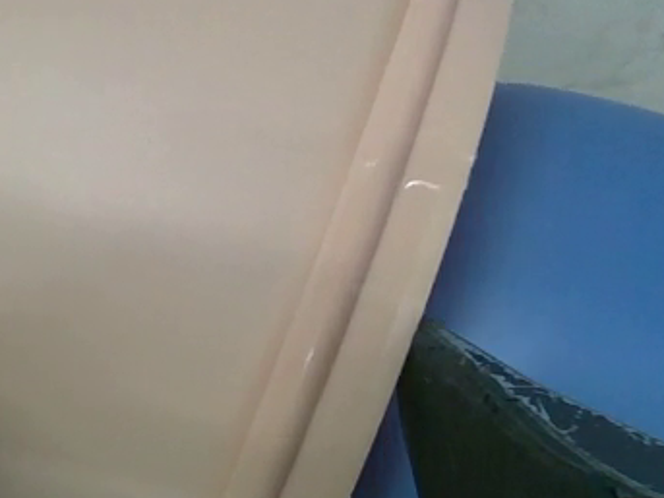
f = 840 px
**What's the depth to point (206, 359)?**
I'd say 0.143 m.

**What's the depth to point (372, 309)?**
I'd say 0.144 m.

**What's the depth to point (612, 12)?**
I'd say 0.470 m.

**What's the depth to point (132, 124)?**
I'd say 0.144 m.

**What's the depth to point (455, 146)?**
I'd say 0.149 m.

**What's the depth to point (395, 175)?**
I'd say 0.147 m.

